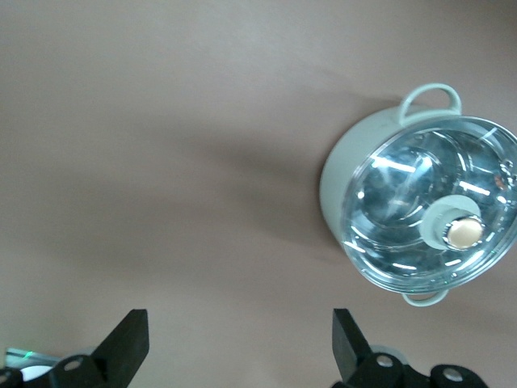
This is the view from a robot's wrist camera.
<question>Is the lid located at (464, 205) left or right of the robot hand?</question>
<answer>Pretty sure it's right.</answer>
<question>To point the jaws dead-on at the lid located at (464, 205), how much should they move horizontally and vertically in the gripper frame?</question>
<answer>The gripper should go 237 millimeters to the right and 37 millimeters up.</answer>
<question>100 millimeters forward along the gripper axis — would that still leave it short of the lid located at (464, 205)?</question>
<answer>yes</answer>
